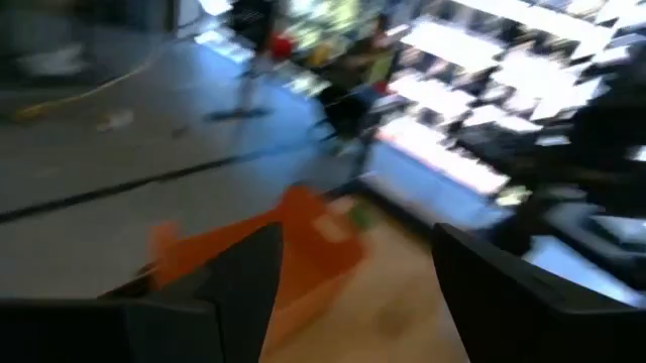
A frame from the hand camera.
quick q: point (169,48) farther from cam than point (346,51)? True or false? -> True
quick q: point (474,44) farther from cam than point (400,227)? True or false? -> True
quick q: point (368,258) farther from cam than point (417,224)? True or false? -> False
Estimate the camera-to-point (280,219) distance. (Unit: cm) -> 58.0 cm
